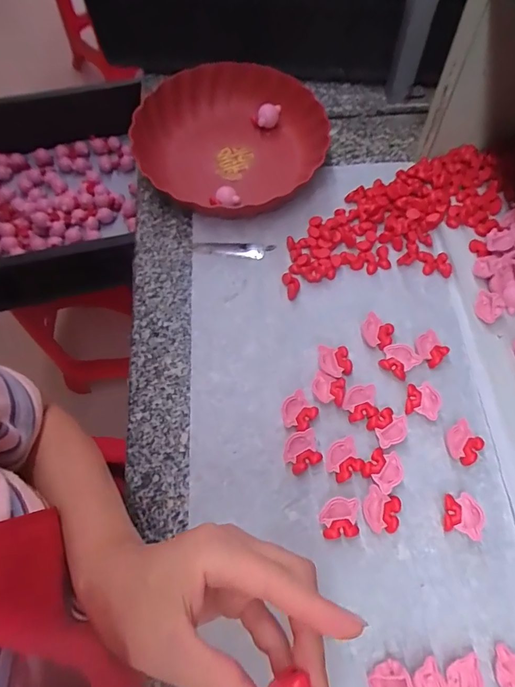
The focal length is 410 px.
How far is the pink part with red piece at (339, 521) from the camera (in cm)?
36.6
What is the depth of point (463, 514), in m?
0.360
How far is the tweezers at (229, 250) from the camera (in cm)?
49.8
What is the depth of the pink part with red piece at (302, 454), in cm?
39.0
